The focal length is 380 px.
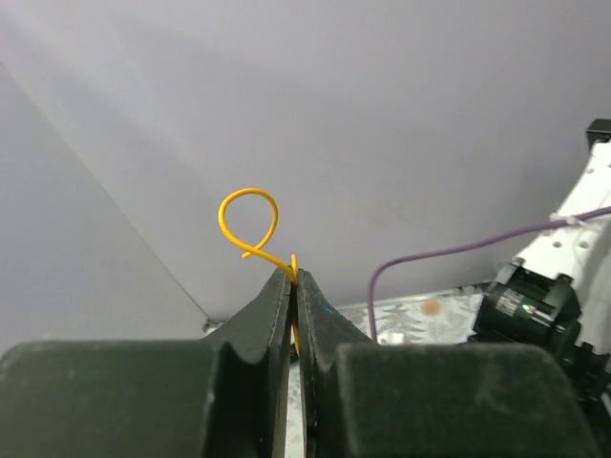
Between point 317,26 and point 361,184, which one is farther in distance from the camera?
point 361,184

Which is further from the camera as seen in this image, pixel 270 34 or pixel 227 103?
pixel 227 103

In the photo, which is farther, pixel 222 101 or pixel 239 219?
pixel 239 219

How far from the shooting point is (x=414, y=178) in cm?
67.9

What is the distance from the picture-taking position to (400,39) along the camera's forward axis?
53.2cm

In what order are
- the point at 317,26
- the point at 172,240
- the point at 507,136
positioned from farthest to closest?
the point at 172,240 → the point at 507,136 → the point at 317,26

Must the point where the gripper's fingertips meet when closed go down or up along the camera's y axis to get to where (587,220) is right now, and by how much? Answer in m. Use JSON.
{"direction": "up", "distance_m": 0.030}

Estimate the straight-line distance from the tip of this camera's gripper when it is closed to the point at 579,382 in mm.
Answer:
489

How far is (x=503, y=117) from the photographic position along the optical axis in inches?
23.00

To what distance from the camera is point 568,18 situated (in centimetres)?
48.6

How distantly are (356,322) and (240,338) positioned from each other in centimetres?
79.6

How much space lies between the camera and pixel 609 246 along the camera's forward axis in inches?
16.22

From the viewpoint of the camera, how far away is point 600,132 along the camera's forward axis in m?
0.408

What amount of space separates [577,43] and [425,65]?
19.7 centimetres

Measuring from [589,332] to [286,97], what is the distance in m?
0.533

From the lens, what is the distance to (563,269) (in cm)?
36.0

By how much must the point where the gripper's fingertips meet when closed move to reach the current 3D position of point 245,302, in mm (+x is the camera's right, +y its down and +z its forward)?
(-136, 168, 839)

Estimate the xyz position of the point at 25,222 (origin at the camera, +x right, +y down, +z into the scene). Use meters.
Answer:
(-0.485, -0.017, 0.658)

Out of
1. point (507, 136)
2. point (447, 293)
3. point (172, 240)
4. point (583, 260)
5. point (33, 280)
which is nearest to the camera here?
point (583, 260)

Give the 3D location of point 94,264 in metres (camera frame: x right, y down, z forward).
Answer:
(-0.420, 0.067, 0.770)

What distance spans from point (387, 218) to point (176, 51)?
479mm

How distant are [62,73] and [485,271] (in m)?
0.903

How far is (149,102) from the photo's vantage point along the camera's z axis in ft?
2.177

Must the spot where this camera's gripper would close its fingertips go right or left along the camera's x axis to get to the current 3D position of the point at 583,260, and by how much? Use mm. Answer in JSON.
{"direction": "right", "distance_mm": 277}

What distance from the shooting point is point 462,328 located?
712mm

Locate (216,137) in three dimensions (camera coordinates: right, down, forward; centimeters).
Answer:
(-15.1, -17.4, 68.9)

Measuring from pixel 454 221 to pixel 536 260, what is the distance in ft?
1.163
